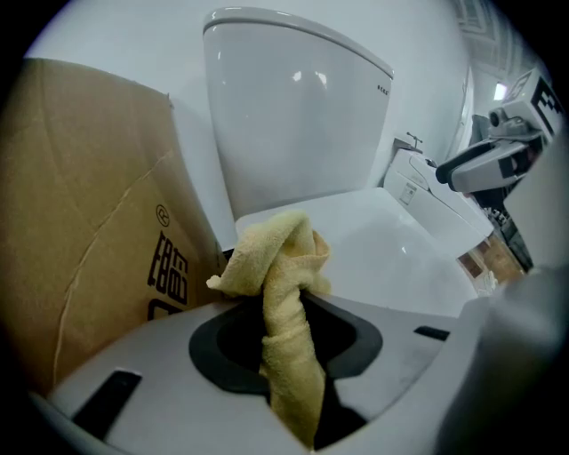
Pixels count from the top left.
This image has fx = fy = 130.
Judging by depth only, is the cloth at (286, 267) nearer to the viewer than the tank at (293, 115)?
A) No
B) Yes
B) Yes
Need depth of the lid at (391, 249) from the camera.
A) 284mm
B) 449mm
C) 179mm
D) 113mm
C) 179mm
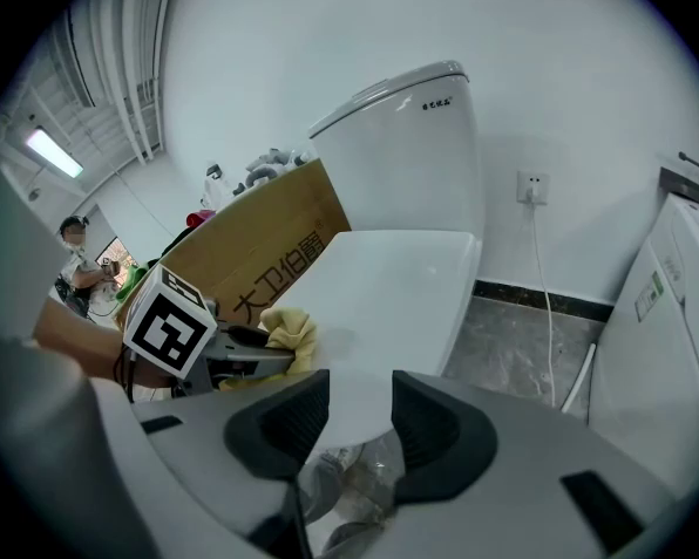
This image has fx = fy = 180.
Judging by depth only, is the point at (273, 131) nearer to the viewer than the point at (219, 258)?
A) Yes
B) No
B) No
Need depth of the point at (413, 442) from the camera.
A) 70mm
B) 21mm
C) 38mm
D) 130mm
A) 70mm
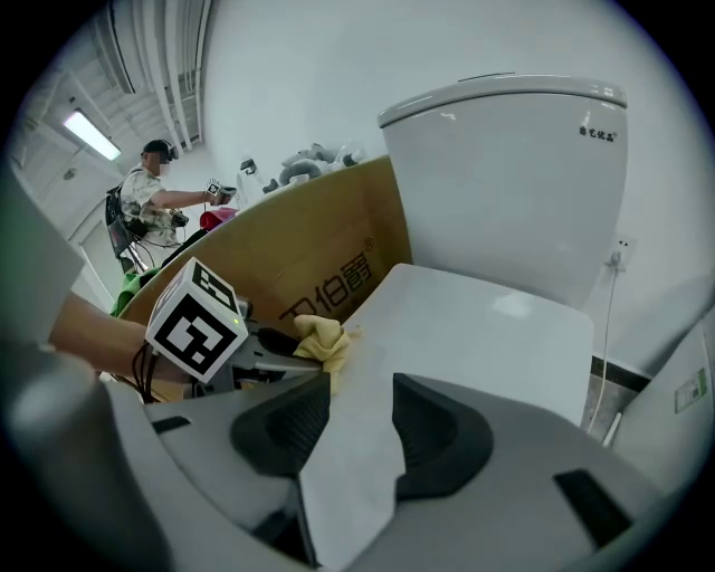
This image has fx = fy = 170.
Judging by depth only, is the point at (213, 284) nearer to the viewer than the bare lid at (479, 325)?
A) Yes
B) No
A) Yes
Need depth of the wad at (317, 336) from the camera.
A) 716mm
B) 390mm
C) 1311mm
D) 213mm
D) 213mm
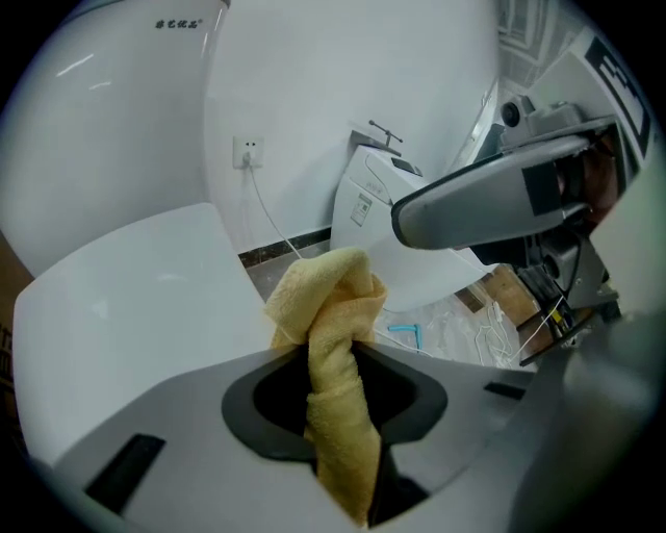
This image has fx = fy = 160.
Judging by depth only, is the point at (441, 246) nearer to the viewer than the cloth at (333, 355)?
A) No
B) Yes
B) Yes
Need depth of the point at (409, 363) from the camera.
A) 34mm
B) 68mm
B) 68mm
